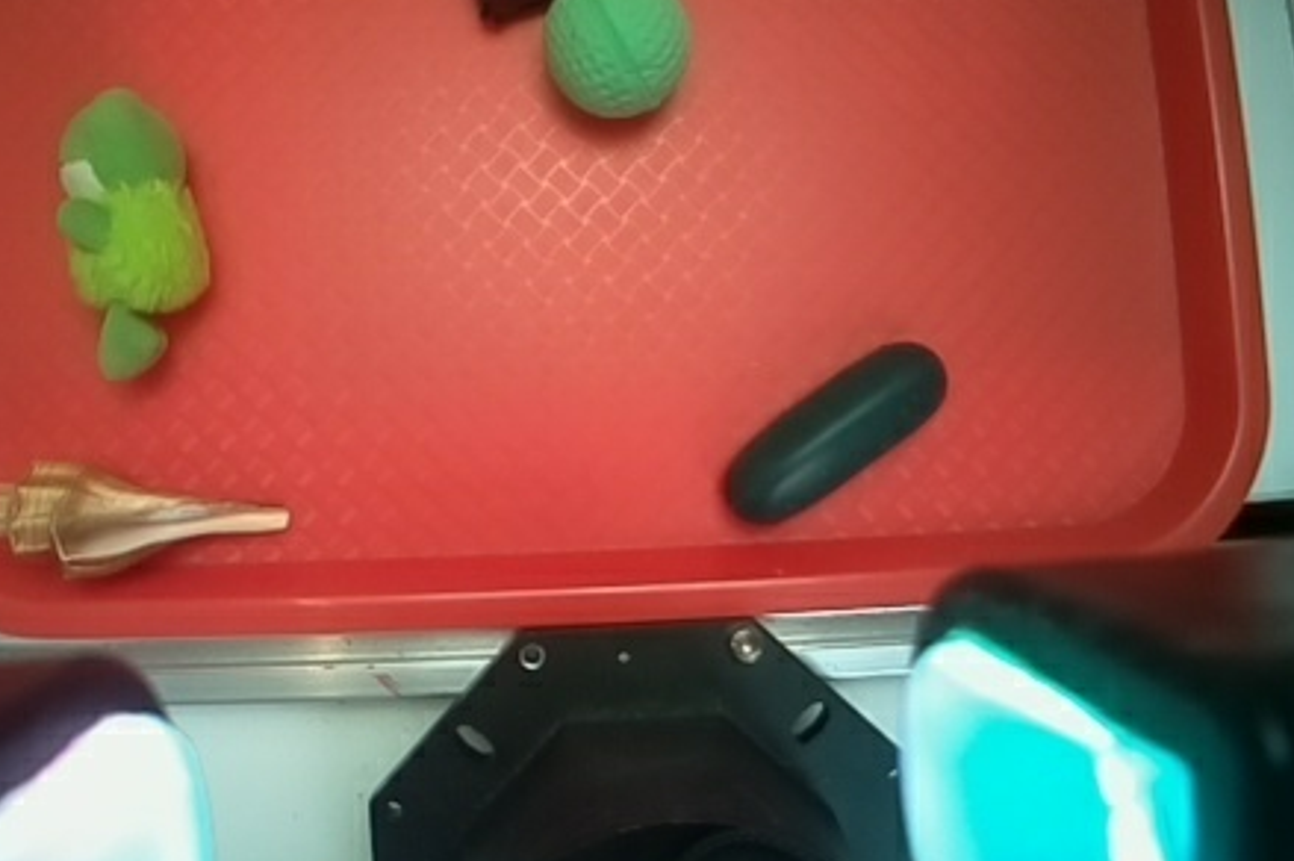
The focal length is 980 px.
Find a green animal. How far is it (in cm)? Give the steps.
Location: (131, 222)
Endpoints: (100, 99), (160, 354)
Size in pixels = √((160 − 100)² + (354 − 99)²) = 262 px
True size ≈ 7.0 cm
Distance = focal length × true size ÷ size in pixels = 980 × 7.0 ÷ 262 = 26.2 cm
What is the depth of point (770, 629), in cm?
28.6
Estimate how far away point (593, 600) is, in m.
0.272
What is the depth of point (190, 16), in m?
0.295
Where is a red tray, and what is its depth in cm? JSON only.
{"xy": [490, 334], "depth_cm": 29.1}
